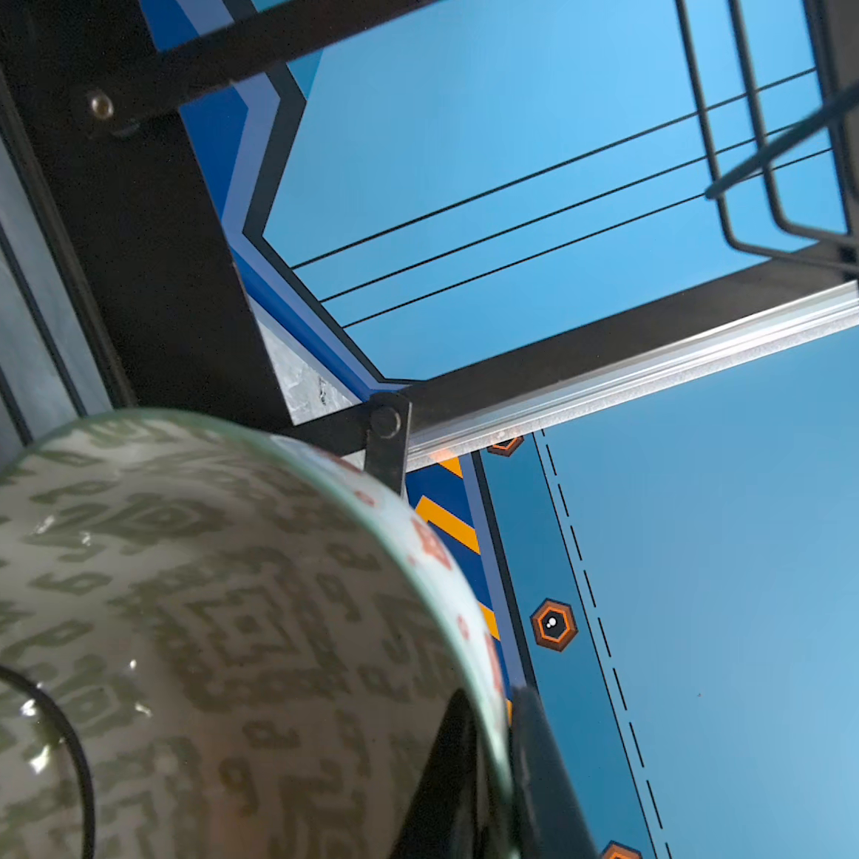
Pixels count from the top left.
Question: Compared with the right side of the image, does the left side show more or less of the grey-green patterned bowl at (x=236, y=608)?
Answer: more

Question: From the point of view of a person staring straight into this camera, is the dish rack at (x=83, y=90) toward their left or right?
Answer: right

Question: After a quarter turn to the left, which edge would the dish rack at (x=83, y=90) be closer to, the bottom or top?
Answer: bottom

